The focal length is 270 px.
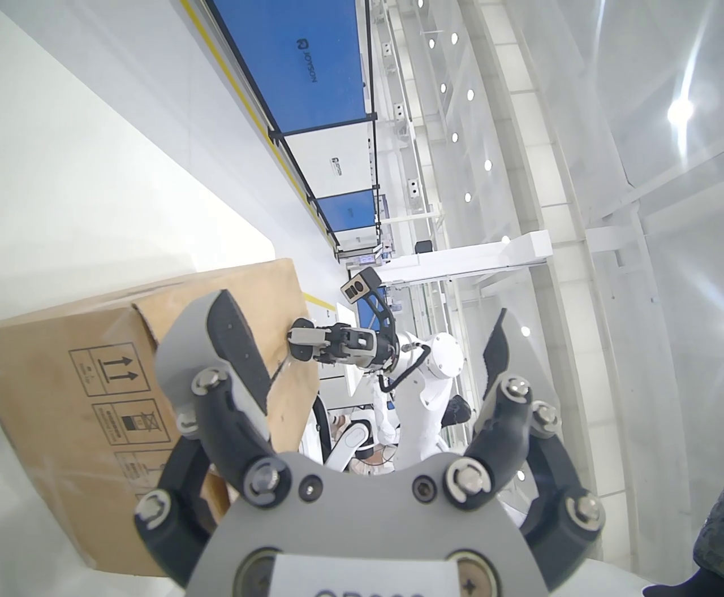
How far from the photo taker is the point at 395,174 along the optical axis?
609.9cm

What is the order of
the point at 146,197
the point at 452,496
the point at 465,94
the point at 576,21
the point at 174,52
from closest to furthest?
the point at 452,496 < the point at 146,197 < the point at 174,52 < the point at 576,21 < the point at 465,94

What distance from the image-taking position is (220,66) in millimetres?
1859

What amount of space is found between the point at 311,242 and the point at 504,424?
4.110 metres

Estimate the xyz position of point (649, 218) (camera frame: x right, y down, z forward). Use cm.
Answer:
(383.7, -109.6, 344.2)

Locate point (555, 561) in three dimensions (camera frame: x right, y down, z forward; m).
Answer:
(0.040, 0.057, 0.052)

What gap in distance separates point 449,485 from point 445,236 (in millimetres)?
6959

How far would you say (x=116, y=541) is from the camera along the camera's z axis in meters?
0.195

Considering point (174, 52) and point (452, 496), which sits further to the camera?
point (174, 52)

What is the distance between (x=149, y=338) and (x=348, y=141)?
3377 millimetres

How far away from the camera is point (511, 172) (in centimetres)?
506.3

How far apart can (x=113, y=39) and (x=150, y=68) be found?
0.718 ft

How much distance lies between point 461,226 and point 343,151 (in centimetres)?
420.4

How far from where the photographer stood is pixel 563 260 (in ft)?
14.424

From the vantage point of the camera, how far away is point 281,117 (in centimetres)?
258.3

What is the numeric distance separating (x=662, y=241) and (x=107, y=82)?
548.9 centimetres

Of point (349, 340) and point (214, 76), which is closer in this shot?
point (349, 340)

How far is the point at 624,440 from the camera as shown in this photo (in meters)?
4.064

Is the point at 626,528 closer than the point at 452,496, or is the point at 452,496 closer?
the point at 452,496

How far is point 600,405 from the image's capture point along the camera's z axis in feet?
13.796

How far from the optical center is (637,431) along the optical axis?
12.702ft

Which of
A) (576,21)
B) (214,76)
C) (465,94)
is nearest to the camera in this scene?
(214,76)

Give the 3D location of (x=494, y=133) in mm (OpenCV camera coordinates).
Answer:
(2433, -3217, 5157)
